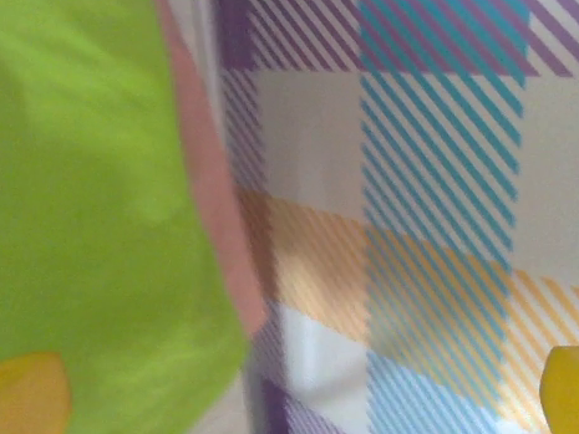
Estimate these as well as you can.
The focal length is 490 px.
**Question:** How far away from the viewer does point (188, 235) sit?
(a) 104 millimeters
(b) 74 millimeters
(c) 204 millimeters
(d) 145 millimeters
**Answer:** c

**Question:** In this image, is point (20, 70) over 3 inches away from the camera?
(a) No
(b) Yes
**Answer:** b

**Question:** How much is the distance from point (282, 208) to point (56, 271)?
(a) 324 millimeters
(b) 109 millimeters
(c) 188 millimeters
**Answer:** c

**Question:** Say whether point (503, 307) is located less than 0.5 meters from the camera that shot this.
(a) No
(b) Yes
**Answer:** b

